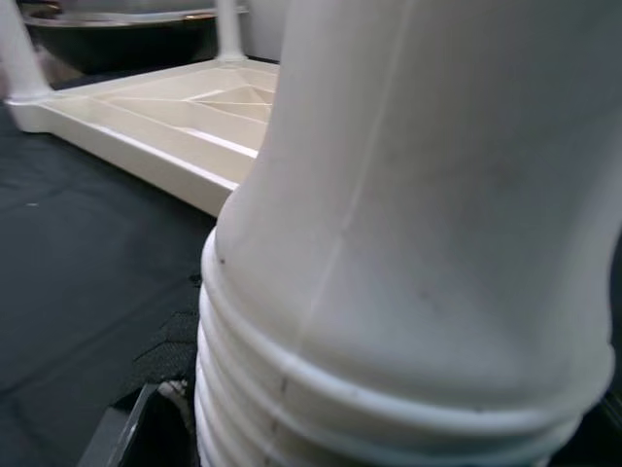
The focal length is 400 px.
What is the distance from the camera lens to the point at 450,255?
76mm

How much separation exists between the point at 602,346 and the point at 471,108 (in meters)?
0.055

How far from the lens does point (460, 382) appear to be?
6.2cm

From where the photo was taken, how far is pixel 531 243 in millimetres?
76

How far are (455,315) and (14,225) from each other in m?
0.366

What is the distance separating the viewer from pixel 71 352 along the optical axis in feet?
0.698

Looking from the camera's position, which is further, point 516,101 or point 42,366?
point 42,366

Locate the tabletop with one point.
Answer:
(165, 117)

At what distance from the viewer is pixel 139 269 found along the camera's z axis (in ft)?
0.879

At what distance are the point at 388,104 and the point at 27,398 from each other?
8.48 inches

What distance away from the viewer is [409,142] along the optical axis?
9.5 cm

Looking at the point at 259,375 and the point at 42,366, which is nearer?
the point at 259,375

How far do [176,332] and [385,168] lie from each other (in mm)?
61

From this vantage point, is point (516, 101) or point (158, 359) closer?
point (158, 359)

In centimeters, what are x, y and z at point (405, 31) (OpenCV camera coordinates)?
(2.1, -4.6, 8.9)

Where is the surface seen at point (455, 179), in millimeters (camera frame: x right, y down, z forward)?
(33, -13, 91)

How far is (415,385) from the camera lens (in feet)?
0.201

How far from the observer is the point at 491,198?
74 millimetres
